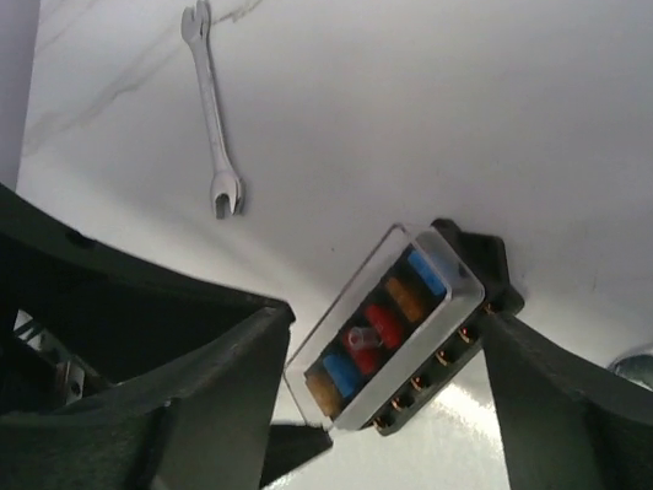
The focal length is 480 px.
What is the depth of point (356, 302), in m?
0.203
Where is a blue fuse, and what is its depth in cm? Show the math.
Pixel: (346, 376)
Endpoints: (332, 353), (355, 392)
Apparent span = √((355 − 332)² + (392 − 353)²) = 45 px
Physical span ≈ 1.9 cm
Distance from the camera = focal length × physical span / apparent span = 480 × 1.9 / 45 = 20.3 cm
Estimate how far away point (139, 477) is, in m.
0.063
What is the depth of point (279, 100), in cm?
28.4
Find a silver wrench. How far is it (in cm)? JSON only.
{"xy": [197, 19], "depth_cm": 32.9}
